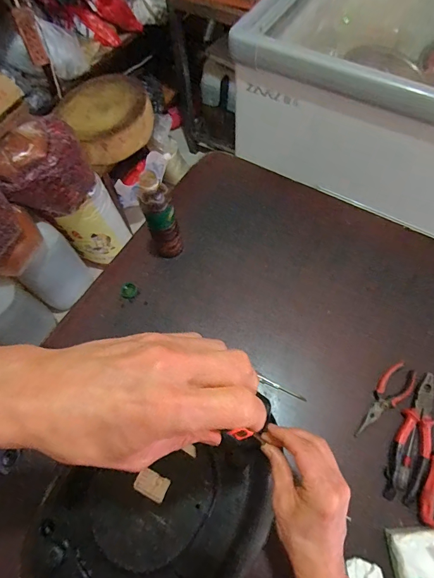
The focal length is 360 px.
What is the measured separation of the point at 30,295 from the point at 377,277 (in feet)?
3.825

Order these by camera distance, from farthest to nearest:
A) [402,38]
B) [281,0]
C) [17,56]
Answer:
[402,38] > [17,56] > [281,0]

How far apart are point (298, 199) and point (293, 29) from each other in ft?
2.530

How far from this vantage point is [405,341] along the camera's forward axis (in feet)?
2.184

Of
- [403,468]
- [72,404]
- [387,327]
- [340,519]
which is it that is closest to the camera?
[72,404]

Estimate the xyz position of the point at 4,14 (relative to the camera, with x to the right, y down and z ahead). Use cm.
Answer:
(-70.8, -91.2, 118.1)

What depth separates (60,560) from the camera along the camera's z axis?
38.6cm

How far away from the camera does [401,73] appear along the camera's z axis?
126.3 centimetres

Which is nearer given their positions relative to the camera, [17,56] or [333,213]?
[333,213]

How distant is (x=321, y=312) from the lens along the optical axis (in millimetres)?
696

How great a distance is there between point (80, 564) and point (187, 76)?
173.0cm

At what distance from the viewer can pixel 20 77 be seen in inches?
51.83

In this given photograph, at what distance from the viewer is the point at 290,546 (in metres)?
0.346

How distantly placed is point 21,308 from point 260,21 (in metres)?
1.248

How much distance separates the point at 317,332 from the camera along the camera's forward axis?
679 mm

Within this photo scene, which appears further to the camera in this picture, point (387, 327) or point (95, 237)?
point (95, 237)

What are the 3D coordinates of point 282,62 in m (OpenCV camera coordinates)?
(0.199, -0.688, 1.077)

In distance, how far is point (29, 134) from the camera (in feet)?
3.502

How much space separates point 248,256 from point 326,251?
170 millimetres

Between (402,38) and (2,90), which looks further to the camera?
(402,38)

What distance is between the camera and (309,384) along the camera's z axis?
0.645 m

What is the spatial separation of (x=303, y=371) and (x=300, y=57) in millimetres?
971

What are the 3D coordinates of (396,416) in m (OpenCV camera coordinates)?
(0.304, 0.216, 0.602)
